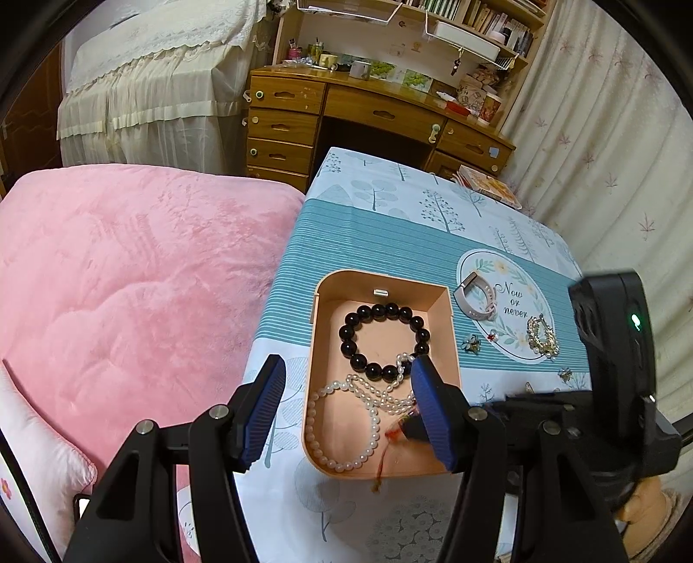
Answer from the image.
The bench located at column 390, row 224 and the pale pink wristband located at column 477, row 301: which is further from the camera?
the bench
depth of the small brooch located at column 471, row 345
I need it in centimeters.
approx. 27.6 cm
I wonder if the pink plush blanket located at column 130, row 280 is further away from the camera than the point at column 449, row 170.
no
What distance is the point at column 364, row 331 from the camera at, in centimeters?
approx. 26.3 cm
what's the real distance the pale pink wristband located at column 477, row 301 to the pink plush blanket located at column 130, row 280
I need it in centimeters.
approx. 57.1 cm
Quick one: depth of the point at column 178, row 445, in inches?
approx. 2.4 in
